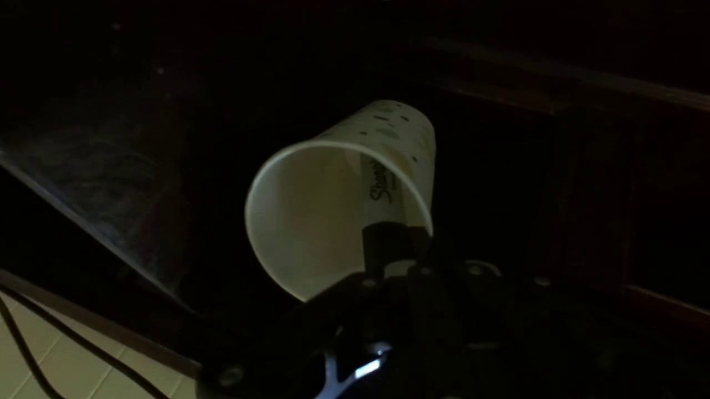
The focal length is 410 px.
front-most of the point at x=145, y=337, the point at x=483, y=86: The point at x=145, y=337
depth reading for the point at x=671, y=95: 25.3 cm
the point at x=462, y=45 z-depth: 28.5 cm
